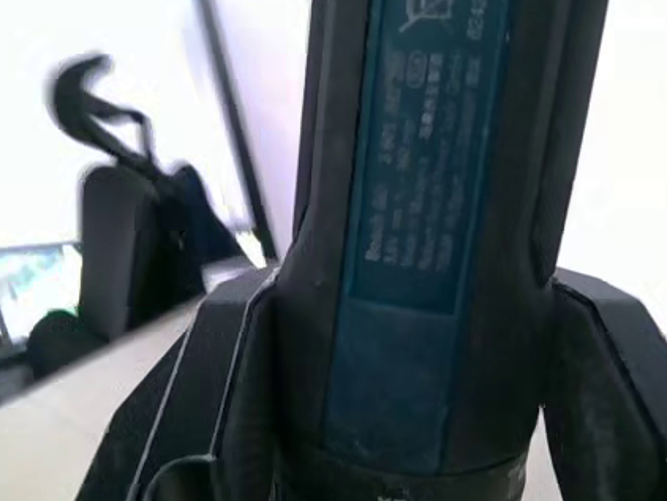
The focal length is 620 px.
<question>Let me know the depth of point (478, 430). In inches, please. Answer in a sentence.</question>
<answer>Point (478, 430) appears at a camera distance of 3.0 inches.</answer>
<question>depth of point (590, 386)
In inches, please. Answer in a sentence.</question>
<answer>The depth of point (590, 386) is 2.7 inches.</answer>
<question>What is the distance between point (424, 429) and point (320, 304), measured point to point? In inches, please. Answer in a sentence.</question>
<answer>A straight line from point (424, 429) to point (320, 304) would be 0.8 inches long.</answer>
<question>So how far away from us is point (320, 304) in this picture? In inches, please. Answer in a sentence.</question>
<answer>Along the camera's viewing axis, point (320, 304) is 3.0 inches out.</answer>
<question>Tell me the distance from the viewpoint to point (506, 476). In inches, please. Answer in a sentence.</question>
<answer>The depth at point (506, 476) is 3.2 inches.</answer>
